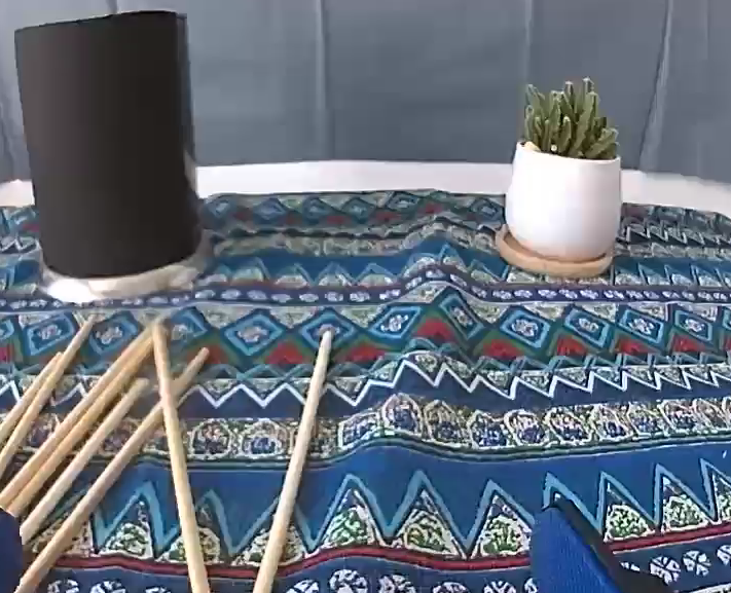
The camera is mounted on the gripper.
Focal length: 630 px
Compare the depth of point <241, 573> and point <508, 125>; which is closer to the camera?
Point <241, 573>.
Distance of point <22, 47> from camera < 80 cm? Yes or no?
Yes.
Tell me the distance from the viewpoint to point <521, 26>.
57.7 cm.
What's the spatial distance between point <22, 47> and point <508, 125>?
46.4 cm.
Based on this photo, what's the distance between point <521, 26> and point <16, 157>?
55.0 cm.
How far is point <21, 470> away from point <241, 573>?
10.0 cm.
